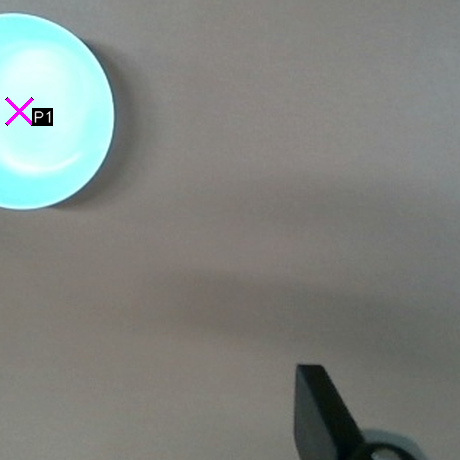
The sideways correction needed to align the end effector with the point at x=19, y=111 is 9.2 cm to the left.
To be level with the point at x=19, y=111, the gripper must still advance 22.6 cm.
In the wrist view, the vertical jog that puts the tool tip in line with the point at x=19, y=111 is 7.6 cm up.
